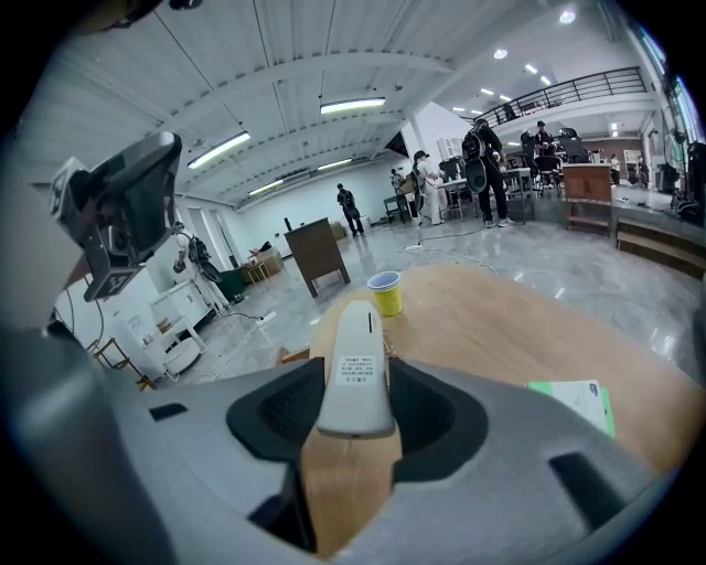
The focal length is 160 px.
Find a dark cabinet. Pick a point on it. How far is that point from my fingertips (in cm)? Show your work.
Where the fingertips would meet: pixel (345, 353), depth ≈ 10.7 cm
Dark cabinet: pixel (316, 254), depth ≈ 168.4 cm
Ahead = object depth - fingertip depth = 168.4 - 10.7 = 157.7 cm
Right of the fingertips ≈ -40.8 cm
Down from the fingertips ≈ -28.1 cm
Total distance = √(ahead² + right² + down²) = √(157.7² + (-40.8)² + (-28.1)²) = 165.3 cm
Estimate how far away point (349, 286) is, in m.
1.79
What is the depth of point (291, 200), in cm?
499.3
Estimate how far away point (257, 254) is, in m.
4.39
